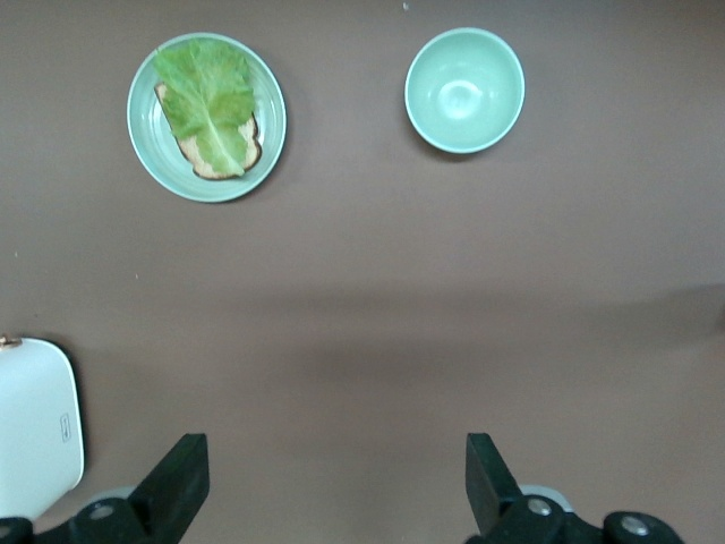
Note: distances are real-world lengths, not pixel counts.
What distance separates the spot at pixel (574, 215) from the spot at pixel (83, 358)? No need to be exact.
707 millimetres.

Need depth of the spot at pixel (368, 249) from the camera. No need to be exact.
583 millimetres.

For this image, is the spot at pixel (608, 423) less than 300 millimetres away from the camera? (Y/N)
N.

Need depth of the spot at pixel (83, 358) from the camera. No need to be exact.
625 millimetres.

